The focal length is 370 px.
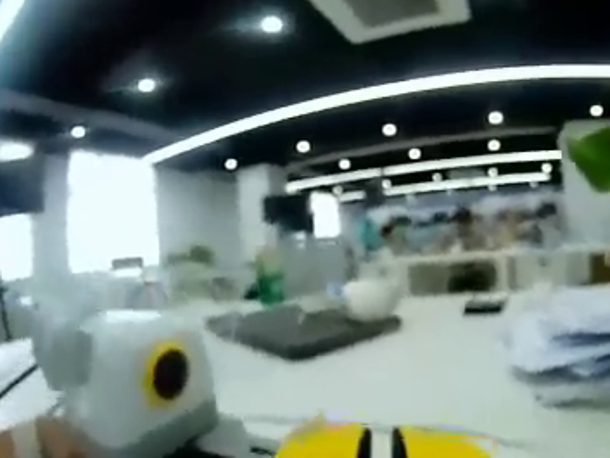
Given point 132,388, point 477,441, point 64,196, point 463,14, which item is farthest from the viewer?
point 64,196

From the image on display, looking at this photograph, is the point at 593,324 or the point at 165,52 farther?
the point at 165,52

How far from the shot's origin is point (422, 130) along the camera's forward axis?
5190mm

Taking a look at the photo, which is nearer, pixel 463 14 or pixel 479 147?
pixel 463 14

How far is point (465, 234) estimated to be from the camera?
3.453 meters

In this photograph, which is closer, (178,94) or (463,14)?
(463,14)

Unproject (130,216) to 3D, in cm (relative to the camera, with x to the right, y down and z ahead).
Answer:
(-241.1, -20.5, 463.9)

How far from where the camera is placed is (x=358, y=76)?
3.647m

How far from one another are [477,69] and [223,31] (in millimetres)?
2464

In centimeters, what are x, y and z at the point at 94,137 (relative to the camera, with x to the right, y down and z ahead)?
(-287.4, -125.1, 424.2)

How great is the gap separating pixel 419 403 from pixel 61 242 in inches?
178.49

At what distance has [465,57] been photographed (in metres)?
3.082

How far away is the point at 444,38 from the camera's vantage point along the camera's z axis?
284.8cm

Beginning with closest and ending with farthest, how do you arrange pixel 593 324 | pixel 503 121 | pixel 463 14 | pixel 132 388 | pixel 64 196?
pixel 132 388 < pixel 593 324 < pixel 463 14 < pixel 64 196 < pixel 503 121

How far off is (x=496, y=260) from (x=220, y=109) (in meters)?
3.577

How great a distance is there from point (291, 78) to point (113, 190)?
9.012 feet

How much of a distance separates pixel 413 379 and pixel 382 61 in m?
3.535

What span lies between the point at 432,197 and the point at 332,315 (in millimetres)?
4911

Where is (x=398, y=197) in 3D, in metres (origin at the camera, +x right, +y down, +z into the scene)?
(1.364, -0.471, 5.283)

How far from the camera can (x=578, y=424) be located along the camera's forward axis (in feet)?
0.636

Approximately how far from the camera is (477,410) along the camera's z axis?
0.874ft

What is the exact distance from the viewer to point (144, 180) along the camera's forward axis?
194.76 inches

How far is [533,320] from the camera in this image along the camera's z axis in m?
0.438
